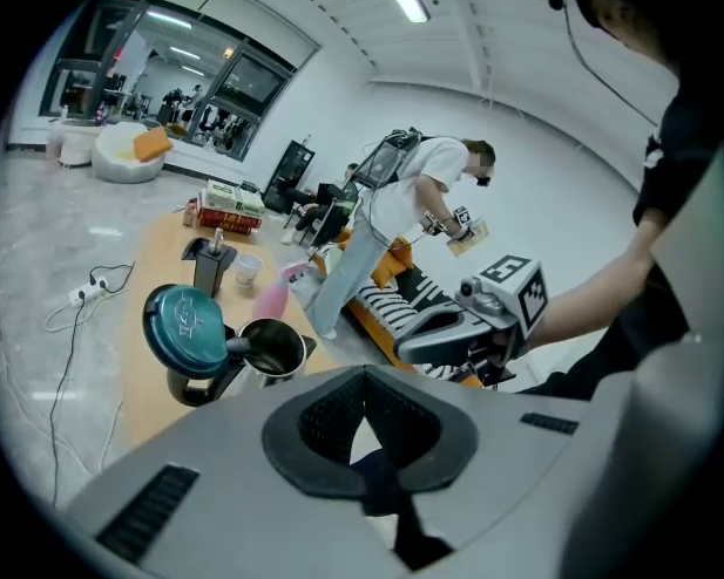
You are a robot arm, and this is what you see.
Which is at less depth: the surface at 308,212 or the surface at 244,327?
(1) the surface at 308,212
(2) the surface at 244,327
(2) the surface at 244,327
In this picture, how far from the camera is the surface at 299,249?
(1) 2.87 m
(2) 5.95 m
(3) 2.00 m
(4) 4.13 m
(3) 2.00 m
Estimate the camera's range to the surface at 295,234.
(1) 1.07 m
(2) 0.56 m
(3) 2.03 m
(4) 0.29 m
(3) 2.03 m
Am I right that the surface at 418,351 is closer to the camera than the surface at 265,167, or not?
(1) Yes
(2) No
(1) Yes
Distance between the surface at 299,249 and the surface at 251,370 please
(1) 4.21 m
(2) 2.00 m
(2) 2.00 m
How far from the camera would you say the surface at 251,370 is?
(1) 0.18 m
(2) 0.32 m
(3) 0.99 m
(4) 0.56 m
(1) 0.18 m
